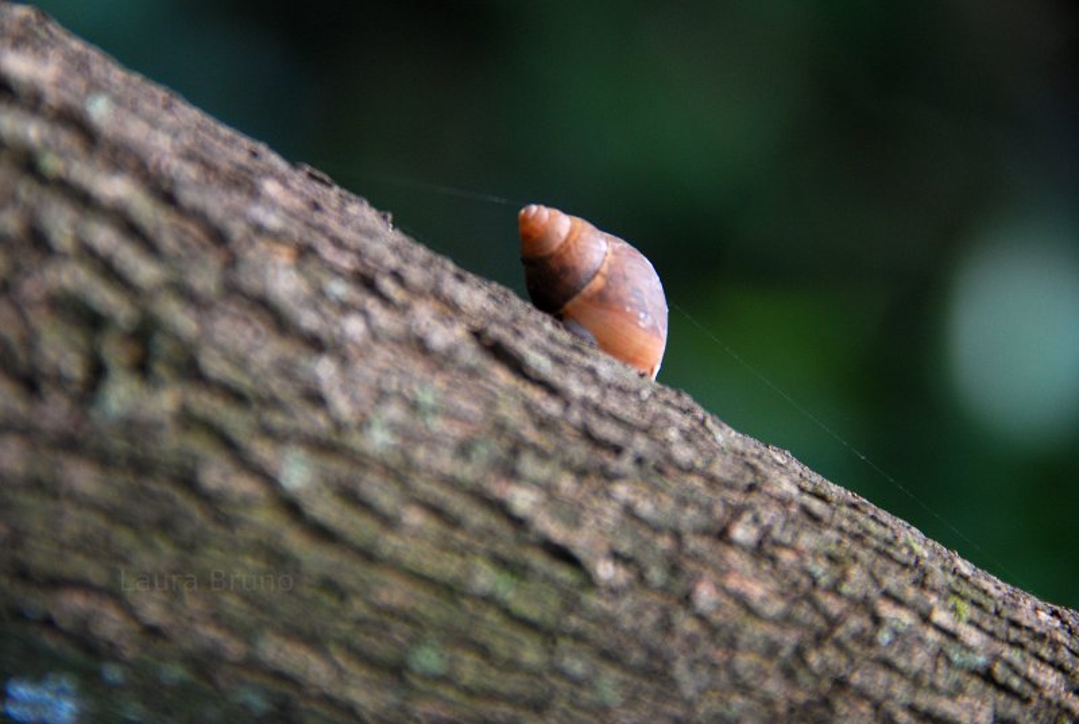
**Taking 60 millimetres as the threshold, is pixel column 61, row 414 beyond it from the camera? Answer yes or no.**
Yes

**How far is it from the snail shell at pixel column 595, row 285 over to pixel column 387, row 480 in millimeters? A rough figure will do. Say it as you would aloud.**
Fifty millimetres

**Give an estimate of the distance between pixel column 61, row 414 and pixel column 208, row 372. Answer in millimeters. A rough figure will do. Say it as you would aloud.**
Eleven millimetres

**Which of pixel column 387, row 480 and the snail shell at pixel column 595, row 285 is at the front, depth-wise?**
Pixel column 387, row 480

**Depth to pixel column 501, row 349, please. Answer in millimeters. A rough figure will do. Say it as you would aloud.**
One hundred twenty-three millimetres

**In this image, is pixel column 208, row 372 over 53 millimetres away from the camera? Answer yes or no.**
Yes

